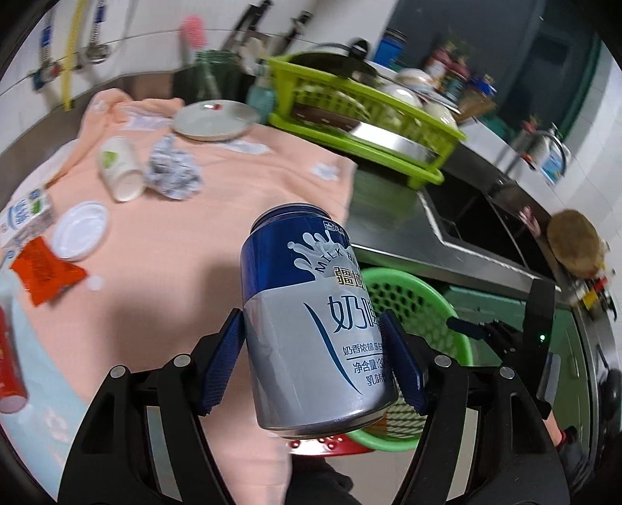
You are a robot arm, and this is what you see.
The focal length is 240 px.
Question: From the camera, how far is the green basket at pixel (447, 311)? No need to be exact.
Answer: 348 mm

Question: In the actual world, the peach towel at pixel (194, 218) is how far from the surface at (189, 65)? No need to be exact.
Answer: 470 mm

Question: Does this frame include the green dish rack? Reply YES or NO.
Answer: YES

